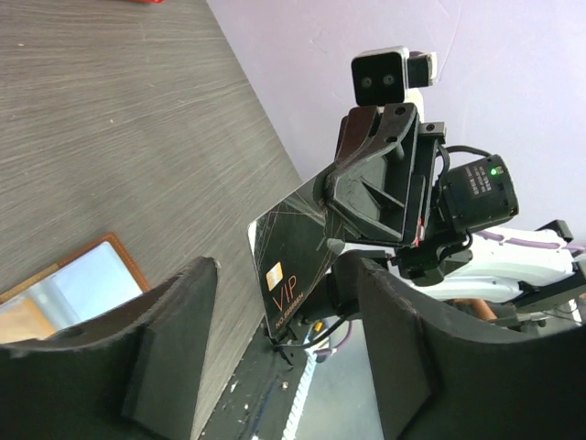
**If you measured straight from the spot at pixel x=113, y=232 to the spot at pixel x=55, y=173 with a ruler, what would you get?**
~6.6 cm

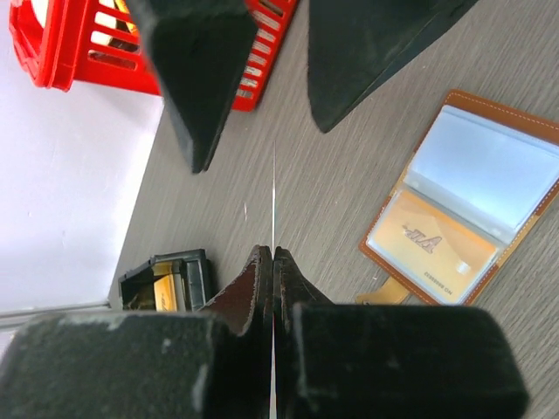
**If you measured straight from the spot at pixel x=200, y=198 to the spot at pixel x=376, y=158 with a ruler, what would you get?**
~30.4 cm

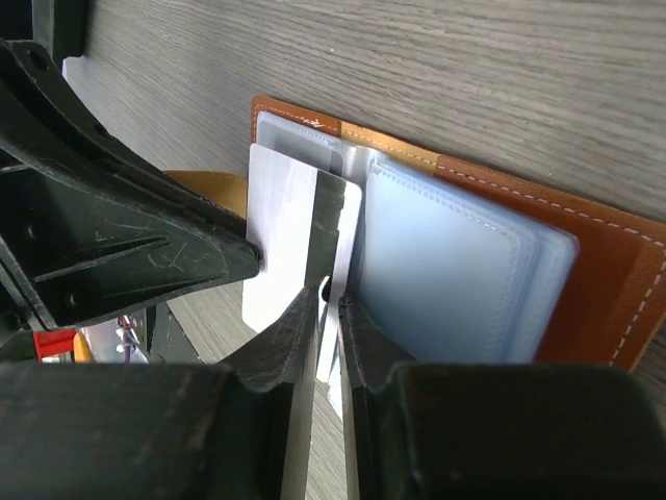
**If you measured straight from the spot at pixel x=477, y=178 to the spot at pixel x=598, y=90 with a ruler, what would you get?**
~3.1 cm

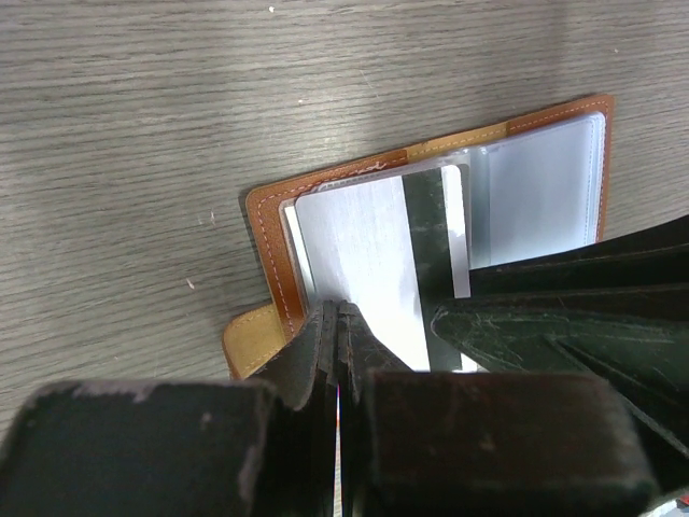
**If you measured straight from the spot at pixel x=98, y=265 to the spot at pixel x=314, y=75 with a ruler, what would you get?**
~8.6 cm

